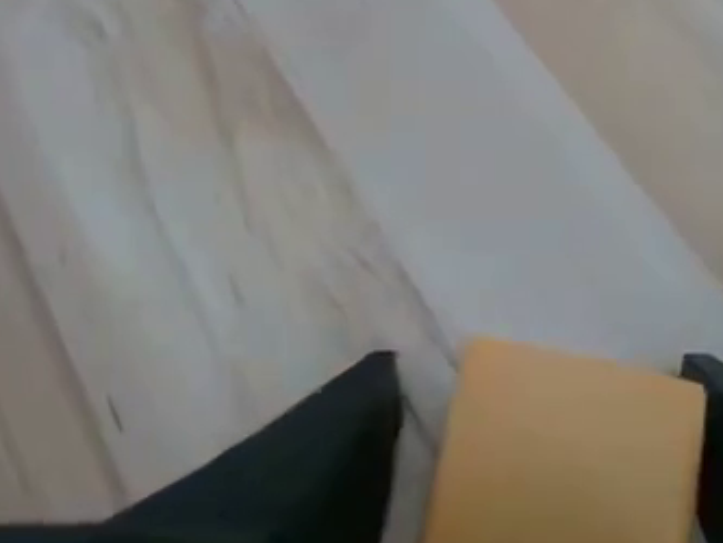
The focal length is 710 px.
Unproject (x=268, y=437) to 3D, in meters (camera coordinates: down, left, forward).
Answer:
(0.018, 0.010, 0.079)

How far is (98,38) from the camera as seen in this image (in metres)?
0.140

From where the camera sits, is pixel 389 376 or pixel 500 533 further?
pixel 389 376

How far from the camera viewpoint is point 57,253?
0.123m

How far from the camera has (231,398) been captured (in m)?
0.110

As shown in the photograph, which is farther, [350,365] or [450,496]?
[350,365]

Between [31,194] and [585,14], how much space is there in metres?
0.103

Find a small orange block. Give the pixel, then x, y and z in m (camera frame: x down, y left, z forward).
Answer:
(559, 491), at (0.023, -0.021, 0.071)

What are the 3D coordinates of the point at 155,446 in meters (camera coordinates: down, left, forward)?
(0.026, 0.029, 0.109)

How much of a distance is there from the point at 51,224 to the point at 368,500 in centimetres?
7.3

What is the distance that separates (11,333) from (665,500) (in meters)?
0.099

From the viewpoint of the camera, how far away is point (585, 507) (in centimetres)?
7.1

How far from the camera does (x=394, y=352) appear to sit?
0.108 meters

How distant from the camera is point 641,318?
0.105 m

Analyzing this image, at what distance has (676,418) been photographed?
7.4cm

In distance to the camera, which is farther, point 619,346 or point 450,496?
point 619,346

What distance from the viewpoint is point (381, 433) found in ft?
0.309

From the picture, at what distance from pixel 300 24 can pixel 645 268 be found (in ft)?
0.255
